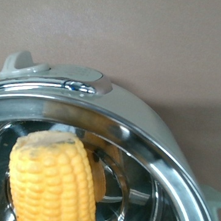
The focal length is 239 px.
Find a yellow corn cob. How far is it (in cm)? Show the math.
Position in the image: (53, 196)
Endpoints: (15, 213), (95, 206)
Apparent size = √((95 - 15)² + (213 - 206)²) = 80 px
Actual size ≈ 4.3 cm
Depth = focal length × actual size / apparent size = 239 × 4.3 / 80 = 12.8 cm
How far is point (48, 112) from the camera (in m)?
0.127
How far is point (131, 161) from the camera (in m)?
0.180
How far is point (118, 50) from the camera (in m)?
0.239
